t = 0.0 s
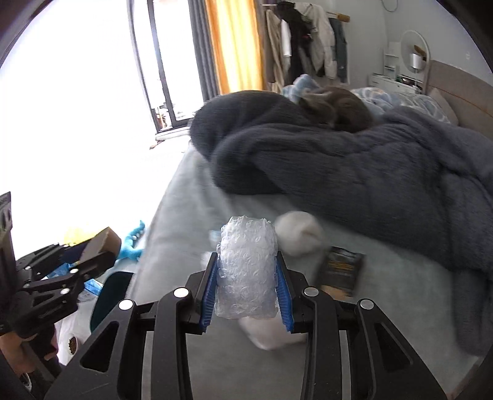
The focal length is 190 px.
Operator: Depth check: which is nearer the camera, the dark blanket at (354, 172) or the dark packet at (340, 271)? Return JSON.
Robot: {"result": "dark packet"}
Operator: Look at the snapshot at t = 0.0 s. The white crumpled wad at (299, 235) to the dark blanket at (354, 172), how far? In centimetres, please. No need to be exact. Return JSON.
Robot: {"result_cm": 15}
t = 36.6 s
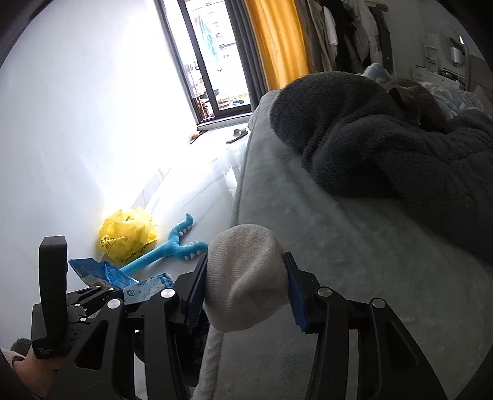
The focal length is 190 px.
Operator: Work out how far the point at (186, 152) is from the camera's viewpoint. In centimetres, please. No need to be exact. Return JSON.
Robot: {"result_cm": 172}
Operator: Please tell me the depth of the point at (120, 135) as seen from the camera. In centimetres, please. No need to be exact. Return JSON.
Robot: {"result_cm": 98}
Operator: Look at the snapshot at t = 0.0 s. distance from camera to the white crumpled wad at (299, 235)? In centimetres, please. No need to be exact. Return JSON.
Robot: {"result_cm": 22}
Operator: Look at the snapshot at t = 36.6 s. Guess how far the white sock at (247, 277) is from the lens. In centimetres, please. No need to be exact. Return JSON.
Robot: {"result_cm": 9}
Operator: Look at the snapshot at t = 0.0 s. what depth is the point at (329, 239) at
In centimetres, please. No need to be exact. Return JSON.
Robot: {"result_cm": 25}
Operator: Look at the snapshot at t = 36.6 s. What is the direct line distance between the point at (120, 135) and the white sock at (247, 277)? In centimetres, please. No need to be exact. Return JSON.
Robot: {"result_cm": 132}
